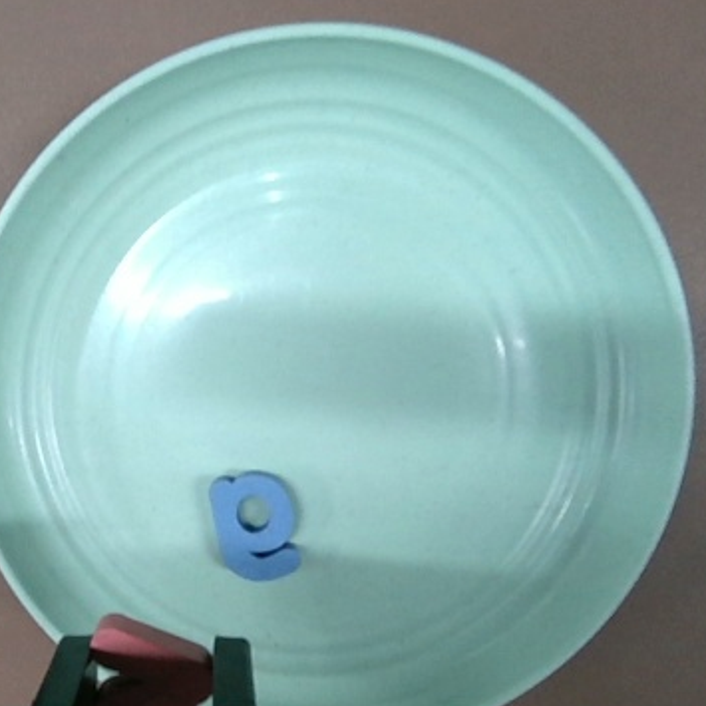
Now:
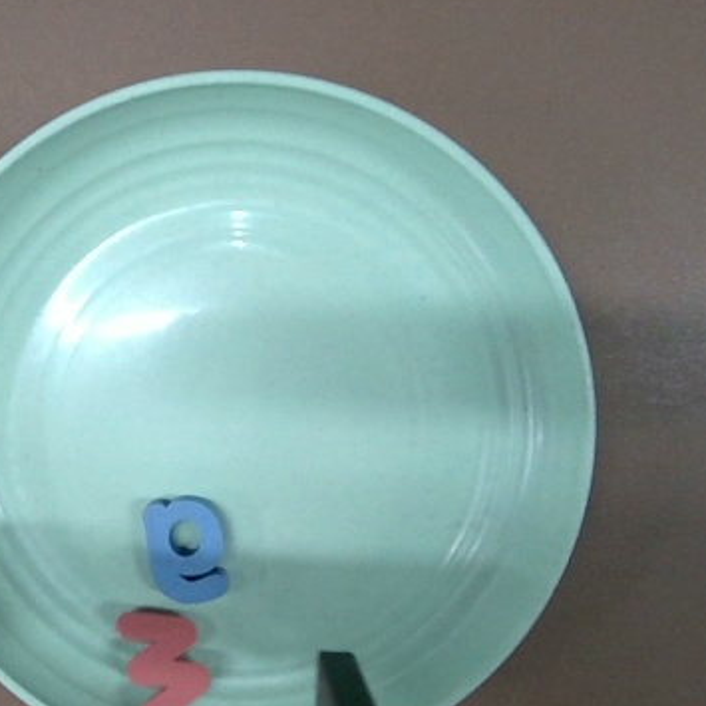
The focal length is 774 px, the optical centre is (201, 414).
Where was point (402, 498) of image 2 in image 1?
[480, 477]
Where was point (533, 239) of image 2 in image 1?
[641, 212]
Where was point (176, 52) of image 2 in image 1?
[267, 6]
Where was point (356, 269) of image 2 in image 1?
[446, 239]
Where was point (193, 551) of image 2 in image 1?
[262, 528]
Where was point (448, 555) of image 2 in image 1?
[525, 538]
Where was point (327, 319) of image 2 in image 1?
[412, 289]
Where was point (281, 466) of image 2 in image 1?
[356, 439]
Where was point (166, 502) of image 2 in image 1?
[232, 478]
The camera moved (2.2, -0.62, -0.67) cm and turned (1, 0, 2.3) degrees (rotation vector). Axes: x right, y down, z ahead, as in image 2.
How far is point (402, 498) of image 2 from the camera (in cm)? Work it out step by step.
Match in image 1: (480, 477)
Lens distortion: small
Without the rotation = (480, 477) rotated by (-1, 0, -2.3) degrees = (483, 479)
Disparity in x = 483 − 402 = 81 px
Pixels from centre = 483 − 201 = 282 px
Depth = (focal length × move right − pixels from centre × move ahead) / disparity = (774 × 2.2 − 282 × (-0.67)) / 81 = (1702.8 − (-188.94)) / 81 = 1891.74 / 81 = 23.4 cm
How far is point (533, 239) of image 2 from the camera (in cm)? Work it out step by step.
Match in image 1: (641, 212)
Lens distortion: small
Without the rotation = (641, 212) rotated by (-1, 0, -2.3) degrees = (631, 209)
Disparity in x = 631 − 533 = 98 px
Pixels from centre = 631 − 201 = 430 px
Depth = (focal length × move right − pixels from centre × move ahead) / disparity = (774 × 2.2 − 430 × (-0.67)) / 98 = (1702.8 − (-288.1)) / 98 = 1990.9 / 98 = 20.3 cm
